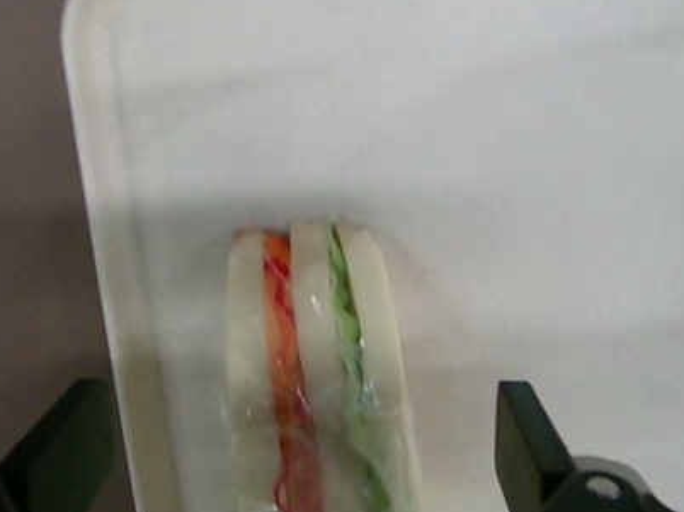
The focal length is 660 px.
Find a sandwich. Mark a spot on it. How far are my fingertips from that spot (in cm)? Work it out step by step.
Where the fingertips would meet: at (309, 390), depth ~ 16.3 cm
Sandwich: at (317, 417), depth ~ 18.2 cm
Forward = object depth - fingertip depth = 18.2 - 16.3 = 1.9 cm
Right of the fingertips ~ 0.1 cm
Down from the fingertips ~ 1.4 cm
Total distance = sqrt(forward**2 + right**2 + down**2) = sqrt(1.9**2 + 0.1**2 + 1.4**2) = 2.4 cm
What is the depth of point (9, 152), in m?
0.22
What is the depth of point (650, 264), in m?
0.21
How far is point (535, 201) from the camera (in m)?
0.21
